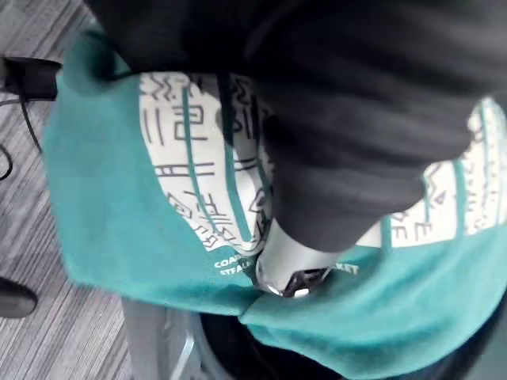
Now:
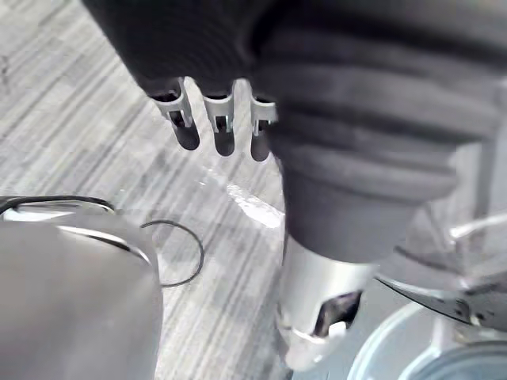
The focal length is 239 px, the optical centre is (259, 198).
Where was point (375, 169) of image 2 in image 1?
moved
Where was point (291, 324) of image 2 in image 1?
on the gripper
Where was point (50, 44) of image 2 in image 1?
out of view
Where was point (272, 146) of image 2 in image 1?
on the gripper
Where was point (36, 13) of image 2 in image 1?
out of view
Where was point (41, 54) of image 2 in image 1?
out of view
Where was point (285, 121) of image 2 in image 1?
on the gripper
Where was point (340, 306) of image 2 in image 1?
on the gripper
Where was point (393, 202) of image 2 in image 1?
on the gripper
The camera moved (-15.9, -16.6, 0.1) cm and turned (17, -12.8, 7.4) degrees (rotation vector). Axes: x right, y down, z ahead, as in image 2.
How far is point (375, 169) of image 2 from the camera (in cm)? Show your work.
Same point in image 1: it moved, so can't triangulate
Depth by eye ~ 5.7 cm
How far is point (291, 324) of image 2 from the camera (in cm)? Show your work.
Same point in image 1: it moves with the camera, so can't triangulate
Depth by eye ~ 9.4 cm
